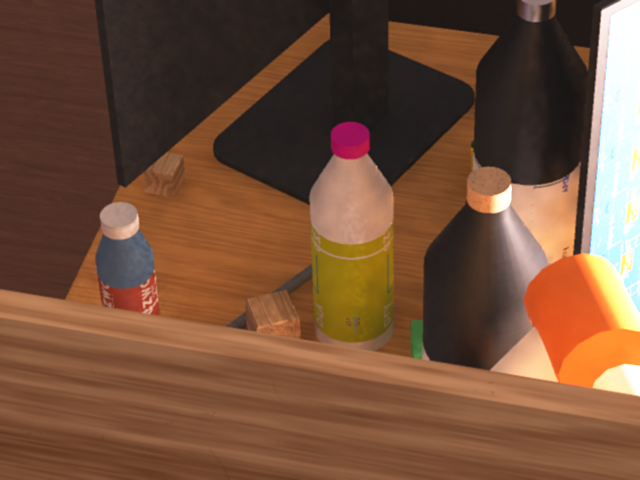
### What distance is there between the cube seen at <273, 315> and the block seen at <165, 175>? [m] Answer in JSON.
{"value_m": 0.21}

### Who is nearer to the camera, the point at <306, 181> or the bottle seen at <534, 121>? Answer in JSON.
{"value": "bottle seen at <534, 121>"}

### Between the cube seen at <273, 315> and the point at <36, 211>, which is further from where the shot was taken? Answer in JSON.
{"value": "point at <36, 211>"}

